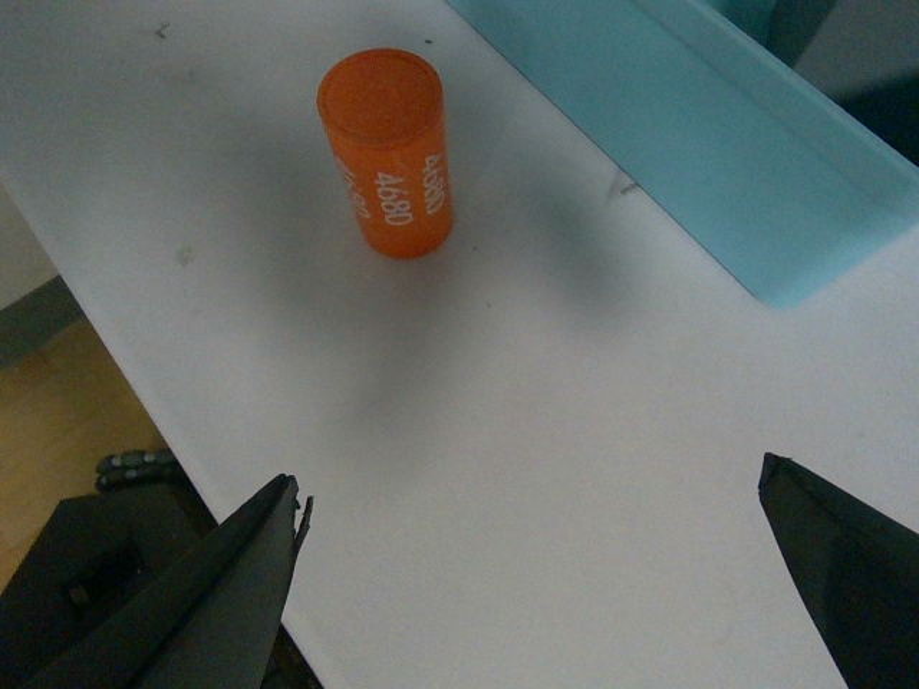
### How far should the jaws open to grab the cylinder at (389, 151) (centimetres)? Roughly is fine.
4 cm

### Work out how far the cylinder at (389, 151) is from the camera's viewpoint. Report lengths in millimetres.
201 mm

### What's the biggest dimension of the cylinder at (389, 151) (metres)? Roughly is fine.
0.09 m

